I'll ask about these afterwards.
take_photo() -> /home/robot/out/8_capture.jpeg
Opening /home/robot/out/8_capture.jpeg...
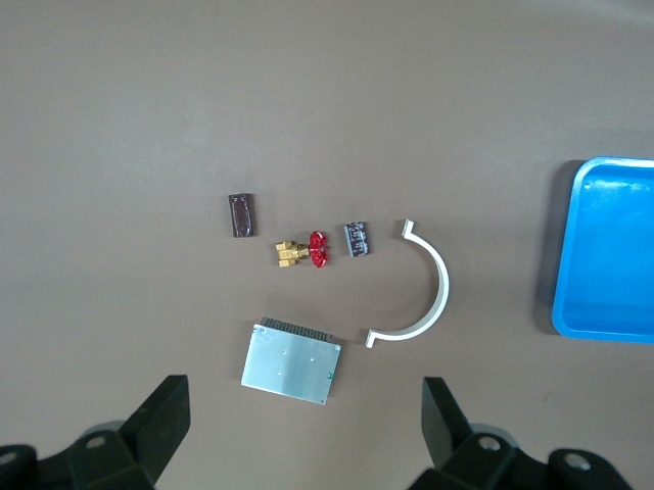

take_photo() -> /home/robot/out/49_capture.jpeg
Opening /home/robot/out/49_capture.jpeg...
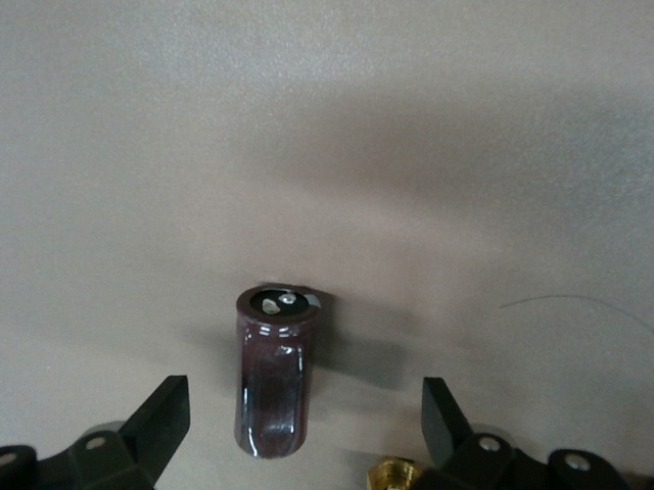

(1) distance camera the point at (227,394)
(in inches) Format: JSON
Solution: {"value_in": 7.1}
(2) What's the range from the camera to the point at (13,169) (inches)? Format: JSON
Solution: {"value_in": 6.2}
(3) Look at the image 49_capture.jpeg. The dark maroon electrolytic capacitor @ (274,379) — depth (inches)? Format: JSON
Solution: {"value_in": 5.4}
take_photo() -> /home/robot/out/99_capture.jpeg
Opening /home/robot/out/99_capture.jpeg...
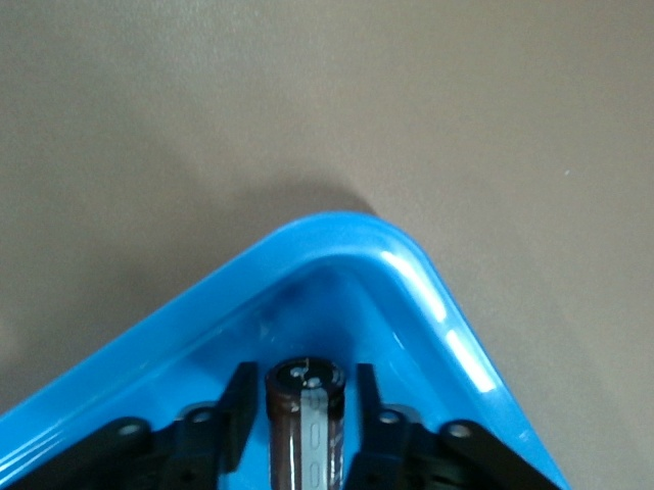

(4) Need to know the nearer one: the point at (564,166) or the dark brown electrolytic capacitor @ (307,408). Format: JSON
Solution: {"value": "dark brown electrolytic capacitor @ (307,408)"}
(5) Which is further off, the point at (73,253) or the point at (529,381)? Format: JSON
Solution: {"value": "point at (529,381)"}
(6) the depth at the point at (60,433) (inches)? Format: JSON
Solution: {"value_in": 5.1}
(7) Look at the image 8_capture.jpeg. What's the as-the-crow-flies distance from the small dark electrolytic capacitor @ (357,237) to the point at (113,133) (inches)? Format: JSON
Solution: {"value_in": 15.0}
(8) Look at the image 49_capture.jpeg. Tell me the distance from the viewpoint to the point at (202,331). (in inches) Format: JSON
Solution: {"value_in": 6.7}
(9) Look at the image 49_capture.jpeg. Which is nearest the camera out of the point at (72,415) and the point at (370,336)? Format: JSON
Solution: {"value": "point at (370,336)"}
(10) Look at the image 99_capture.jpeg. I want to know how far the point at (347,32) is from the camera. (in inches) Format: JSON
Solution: {"value_in": 5.5}
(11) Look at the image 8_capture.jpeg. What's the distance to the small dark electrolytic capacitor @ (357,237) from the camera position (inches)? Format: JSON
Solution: {"value_in": 22.1}
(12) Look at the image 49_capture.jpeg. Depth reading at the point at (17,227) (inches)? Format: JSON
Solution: {"value_in": 6.6}
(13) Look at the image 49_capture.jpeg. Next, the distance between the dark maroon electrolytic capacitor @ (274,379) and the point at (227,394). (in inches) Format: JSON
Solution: {"value_in": 2.1}
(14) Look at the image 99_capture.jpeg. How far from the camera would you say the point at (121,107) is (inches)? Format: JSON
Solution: {"value_in": 5.4}
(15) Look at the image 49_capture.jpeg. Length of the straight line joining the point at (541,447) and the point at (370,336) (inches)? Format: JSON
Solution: {"value_in": 3.4}
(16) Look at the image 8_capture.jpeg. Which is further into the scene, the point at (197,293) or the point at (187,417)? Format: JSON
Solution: {"value": "point at (197,293)"}
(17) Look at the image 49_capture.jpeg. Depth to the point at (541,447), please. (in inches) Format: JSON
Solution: {"value_in": 6.4}
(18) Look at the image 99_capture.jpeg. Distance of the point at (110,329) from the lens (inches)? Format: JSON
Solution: {"value_in": 6.0}
